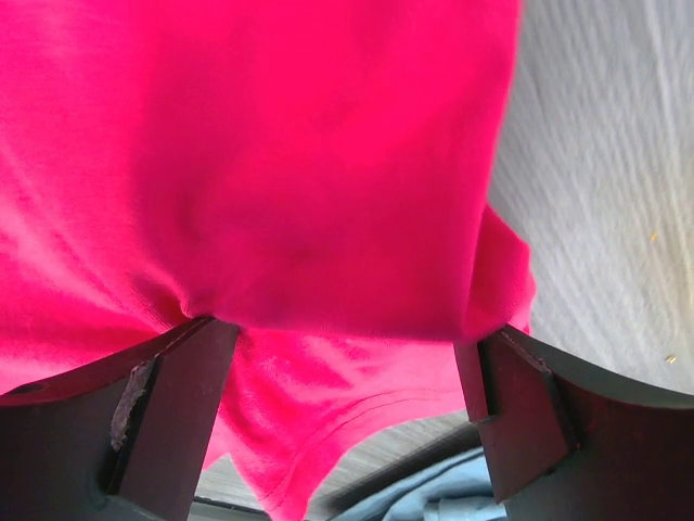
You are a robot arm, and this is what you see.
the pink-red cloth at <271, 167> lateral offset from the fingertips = Left by 2 centimeters.
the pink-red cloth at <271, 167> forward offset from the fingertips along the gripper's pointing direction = 1 centimeter.
